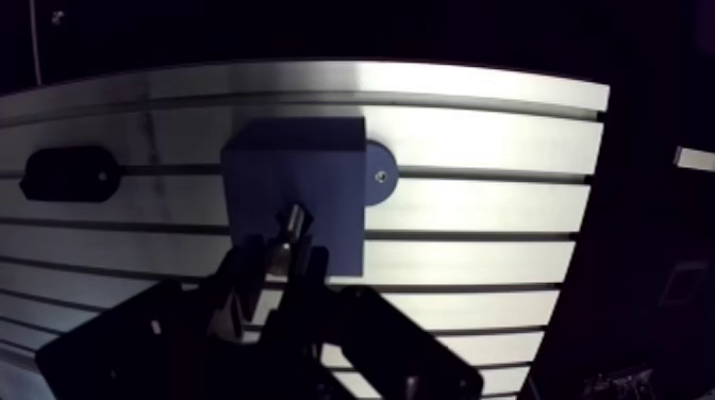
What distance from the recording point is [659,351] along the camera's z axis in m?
1.722

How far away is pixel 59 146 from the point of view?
0.267 metres

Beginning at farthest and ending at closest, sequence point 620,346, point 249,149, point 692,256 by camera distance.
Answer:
point 620,346
point 692,256
point 249,149

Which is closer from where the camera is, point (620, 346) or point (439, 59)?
point (439, 59)

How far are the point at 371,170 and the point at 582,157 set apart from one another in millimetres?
158

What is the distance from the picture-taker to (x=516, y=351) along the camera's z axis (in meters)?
0.354

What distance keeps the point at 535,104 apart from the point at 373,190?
12.9cm

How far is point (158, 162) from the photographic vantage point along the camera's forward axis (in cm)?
27.4

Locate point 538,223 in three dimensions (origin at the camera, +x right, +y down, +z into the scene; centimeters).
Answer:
(14.3, 1.0, 29.1)

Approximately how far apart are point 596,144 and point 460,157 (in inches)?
4.25

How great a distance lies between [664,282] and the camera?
151.3cm

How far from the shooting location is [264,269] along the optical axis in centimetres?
16.6

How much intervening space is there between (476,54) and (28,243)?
435 mm

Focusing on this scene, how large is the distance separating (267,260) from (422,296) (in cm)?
18.7

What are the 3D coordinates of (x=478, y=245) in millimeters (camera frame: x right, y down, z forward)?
(95, 26, 301)

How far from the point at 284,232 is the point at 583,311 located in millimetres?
1793

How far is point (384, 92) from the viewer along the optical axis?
252 millimetres

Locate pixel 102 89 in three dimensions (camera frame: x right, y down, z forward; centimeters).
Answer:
(-18.3, -8.9, 24.8)

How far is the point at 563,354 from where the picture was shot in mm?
1692

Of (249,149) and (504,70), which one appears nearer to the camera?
(249,149)

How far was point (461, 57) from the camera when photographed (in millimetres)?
245

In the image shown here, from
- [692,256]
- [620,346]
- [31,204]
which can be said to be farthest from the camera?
[620,346]

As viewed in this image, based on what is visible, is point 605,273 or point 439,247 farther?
point 605,273
